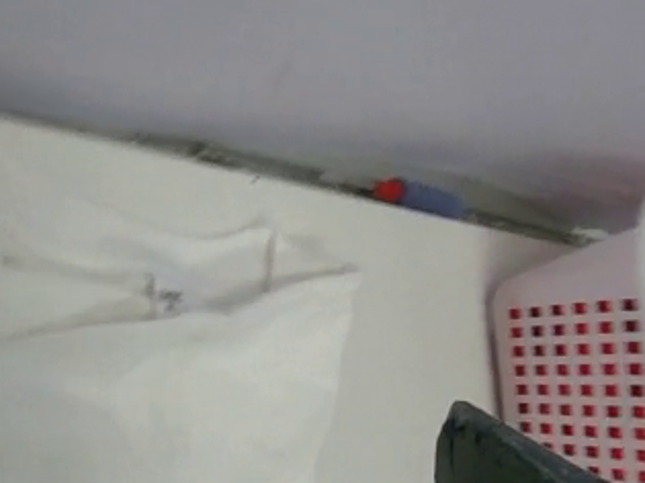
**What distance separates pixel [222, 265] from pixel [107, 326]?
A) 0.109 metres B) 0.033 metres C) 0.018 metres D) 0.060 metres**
D

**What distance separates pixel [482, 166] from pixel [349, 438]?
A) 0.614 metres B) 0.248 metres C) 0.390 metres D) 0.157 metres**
D

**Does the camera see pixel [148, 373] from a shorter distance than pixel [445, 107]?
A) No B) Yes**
B

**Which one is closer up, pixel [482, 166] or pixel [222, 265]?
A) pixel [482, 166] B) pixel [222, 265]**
B

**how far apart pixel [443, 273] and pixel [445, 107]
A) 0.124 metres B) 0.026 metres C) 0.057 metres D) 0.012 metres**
A

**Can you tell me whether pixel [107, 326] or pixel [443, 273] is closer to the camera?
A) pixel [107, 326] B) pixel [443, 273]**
A

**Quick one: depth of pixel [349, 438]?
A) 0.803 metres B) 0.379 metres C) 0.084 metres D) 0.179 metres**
B

